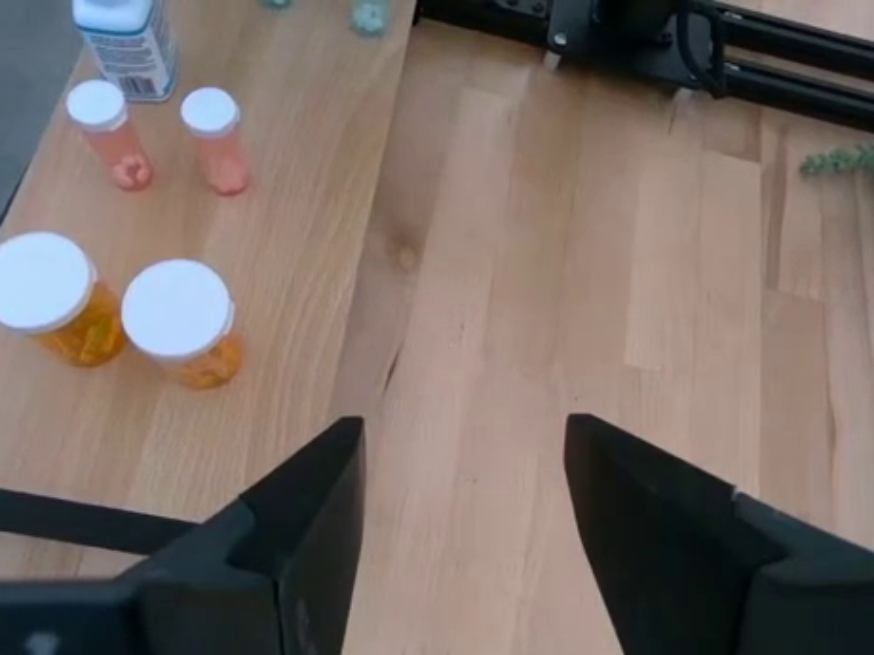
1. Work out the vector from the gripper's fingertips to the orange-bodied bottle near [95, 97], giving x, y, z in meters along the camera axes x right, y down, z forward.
(-0.170, -0.134, 0.188)
